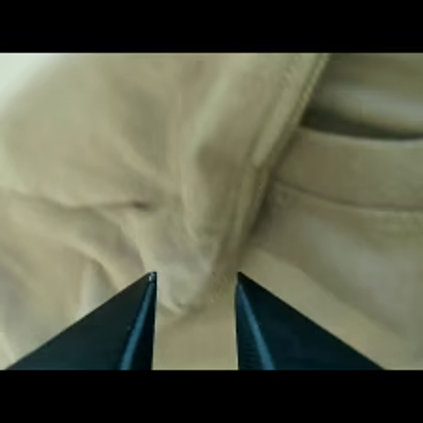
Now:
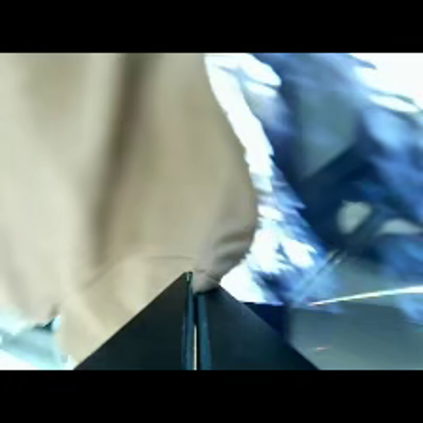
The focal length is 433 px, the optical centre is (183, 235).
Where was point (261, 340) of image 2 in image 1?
on the gripper
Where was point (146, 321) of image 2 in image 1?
on the gripper
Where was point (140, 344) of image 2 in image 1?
on the gripper
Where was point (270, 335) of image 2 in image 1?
on the gripper
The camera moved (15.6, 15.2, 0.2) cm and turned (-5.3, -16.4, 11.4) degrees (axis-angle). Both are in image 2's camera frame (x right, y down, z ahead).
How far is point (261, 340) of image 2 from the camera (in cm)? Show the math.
In image 1: it moves with the camera, so can't triangulate
Estimated depth: about 11.1 cm
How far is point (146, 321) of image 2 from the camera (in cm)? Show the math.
In image 1: it moves with the camera, so can't triangulate
Estimated depth: about 12.1 cm
